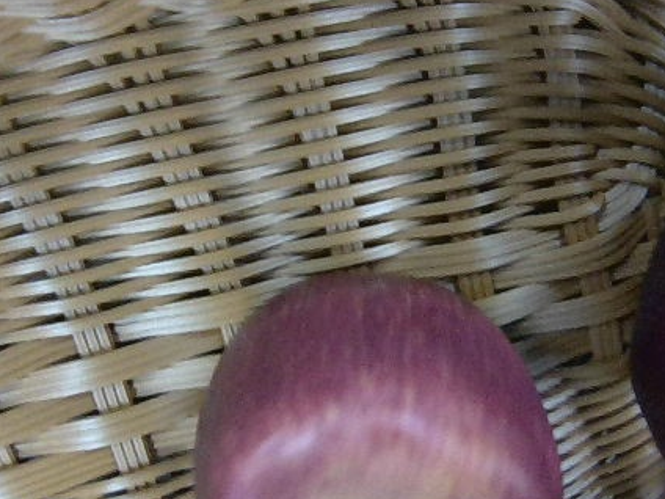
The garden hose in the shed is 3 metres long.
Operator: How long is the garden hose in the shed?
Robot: The garden hose is 3 metres long.
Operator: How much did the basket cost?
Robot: I can't tell the price of the basket from a photo.
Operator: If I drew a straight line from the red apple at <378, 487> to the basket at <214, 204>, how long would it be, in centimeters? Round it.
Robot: around 8cm
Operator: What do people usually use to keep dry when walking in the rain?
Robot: An umbrella or a raincoat
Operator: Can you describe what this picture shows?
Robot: A close-up, slightly blurry view shows a shiny, rounded purplish-red object that looks like an apple against tan woven wicker, with part of a dark object at the right edge.
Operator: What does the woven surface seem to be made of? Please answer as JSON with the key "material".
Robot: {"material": "wicker"}
